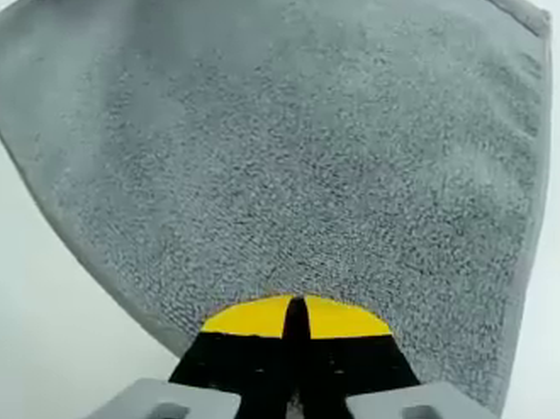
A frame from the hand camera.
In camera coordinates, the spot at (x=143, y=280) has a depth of 130 mm.
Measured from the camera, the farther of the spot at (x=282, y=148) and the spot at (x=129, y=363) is the spot at (x=282, y=148).
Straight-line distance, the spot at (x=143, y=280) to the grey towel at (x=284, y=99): 105 mm.
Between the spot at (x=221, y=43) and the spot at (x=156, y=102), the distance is 52 mm.
